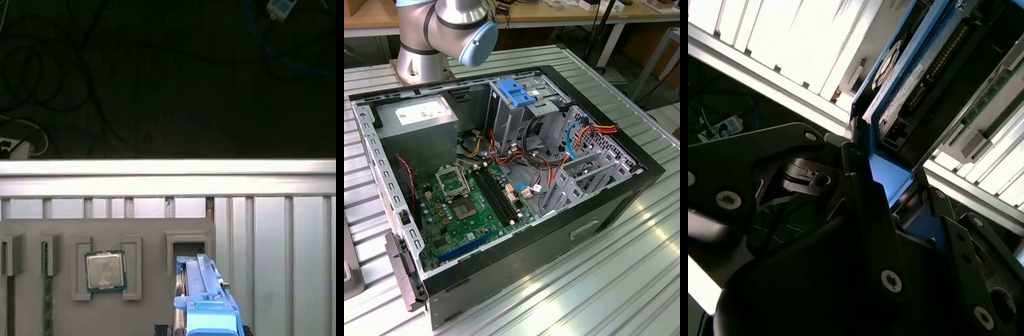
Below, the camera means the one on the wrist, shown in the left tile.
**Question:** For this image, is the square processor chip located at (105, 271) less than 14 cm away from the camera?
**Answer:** Nope

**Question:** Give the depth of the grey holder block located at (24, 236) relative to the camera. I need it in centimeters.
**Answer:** The grey holder block located at (24, 236) sits about 35.4 cm away.

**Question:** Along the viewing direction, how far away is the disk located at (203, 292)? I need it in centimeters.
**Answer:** Around 15.5 cm.

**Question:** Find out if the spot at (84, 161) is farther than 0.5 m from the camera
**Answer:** Nope

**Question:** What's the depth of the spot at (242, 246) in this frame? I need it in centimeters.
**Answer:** I'd say 36.6 cm.

